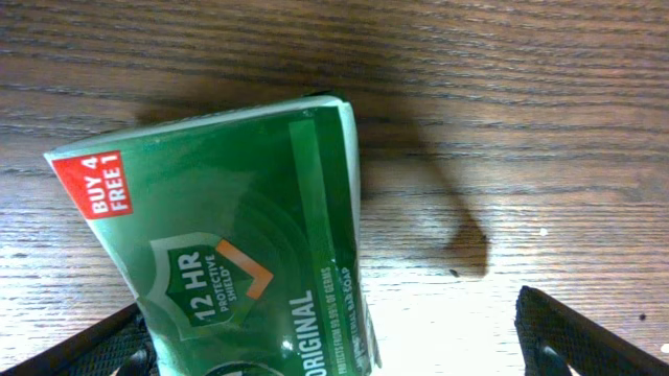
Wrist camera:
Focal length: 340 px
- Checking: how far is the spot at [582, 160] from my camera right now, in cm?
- approximately 9.8 cm
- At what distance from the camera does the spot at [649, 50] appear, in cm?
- approximately 9.0 cm
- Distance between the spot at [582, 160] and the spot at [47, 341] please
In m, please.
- approximately 0.165 m
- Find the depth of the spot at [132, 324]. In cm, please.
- approximately 7.3 cm
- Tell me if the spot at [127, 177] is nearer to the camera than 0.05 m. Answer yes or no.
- no
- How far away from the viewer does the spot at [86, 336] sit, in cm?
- approximately 6.6 cm
